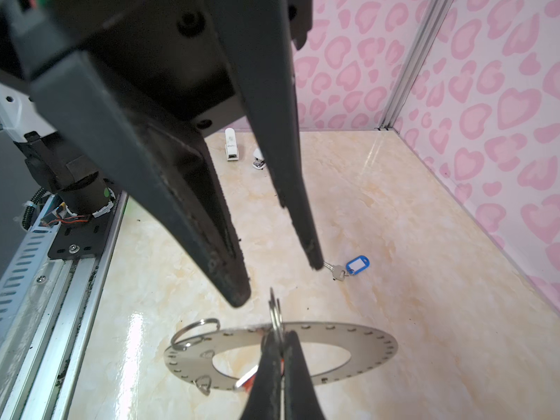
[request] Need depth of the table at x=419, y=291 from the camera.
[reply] 39.0 cm.
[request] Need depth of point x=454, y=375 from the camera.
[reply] 31.5 cm.
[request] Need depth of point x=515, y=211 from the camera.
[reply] 46.6 cm.
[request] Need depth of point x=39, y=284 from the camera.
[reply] 32.9 cm.
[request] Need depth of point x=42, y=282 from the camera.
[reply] 33.0 cm.
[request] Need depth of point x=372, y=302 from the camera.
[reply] 36.8 cm.
